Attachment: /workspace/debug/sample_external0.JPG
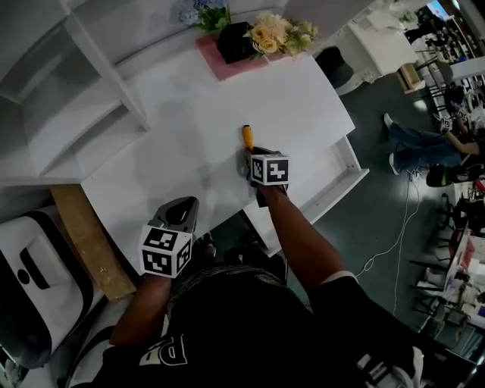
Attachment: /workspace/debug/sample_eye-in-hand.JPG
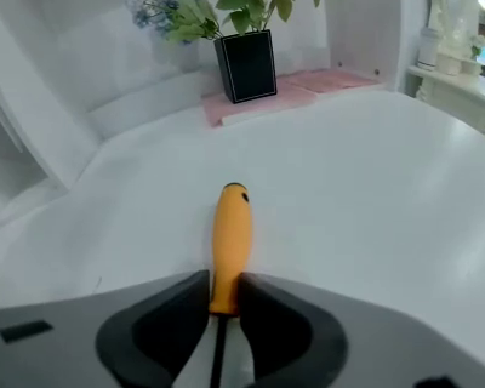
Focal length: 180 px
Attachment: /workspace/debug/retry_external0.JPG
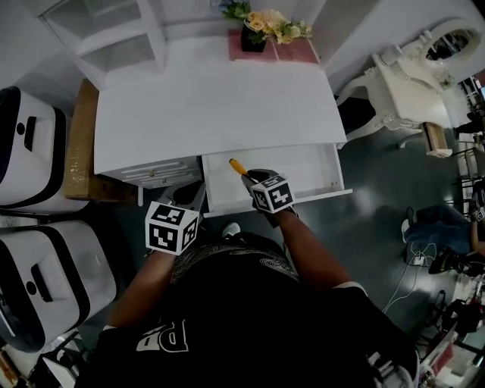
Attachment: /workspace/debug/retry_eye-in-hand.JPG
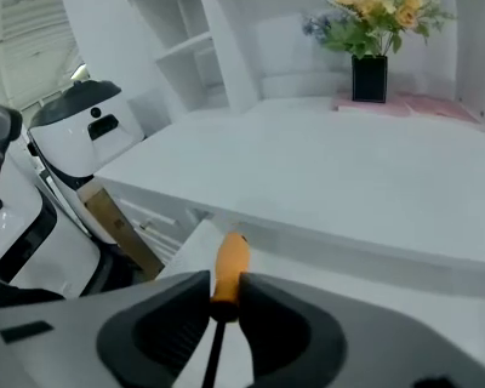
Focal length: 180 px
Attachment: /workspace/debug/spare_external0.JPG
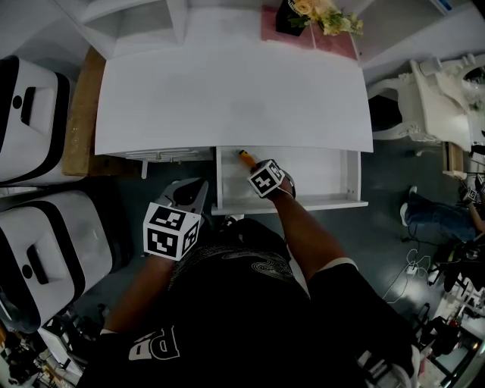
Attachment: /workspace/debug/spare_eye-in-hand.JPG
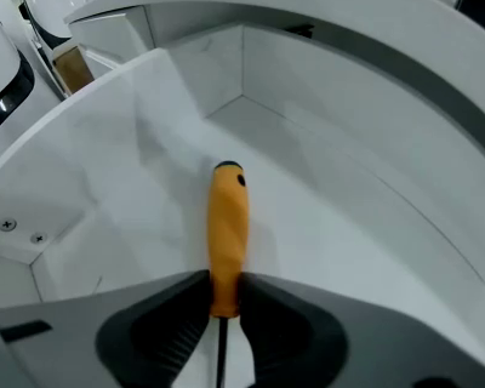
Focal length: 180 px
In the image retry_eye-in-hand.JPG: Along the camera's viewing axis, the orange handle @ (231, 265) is 0.121m out.
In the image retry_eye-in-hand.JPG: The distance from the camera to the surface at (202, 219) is 0.290m.
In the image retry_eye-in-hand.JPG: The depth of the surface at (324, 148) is 0.294m.
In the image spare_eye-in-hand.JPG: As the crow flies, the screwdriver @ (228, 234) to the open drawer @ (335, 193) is 0.095m.
